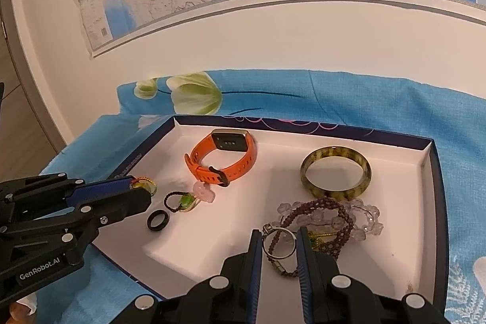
Query: For the orange watch, is its width over 3 centimetres?
Result: Yes.
Query: Out of the orange watch and the shallow white tray, which one is the farther away?
Result: The orange watch.
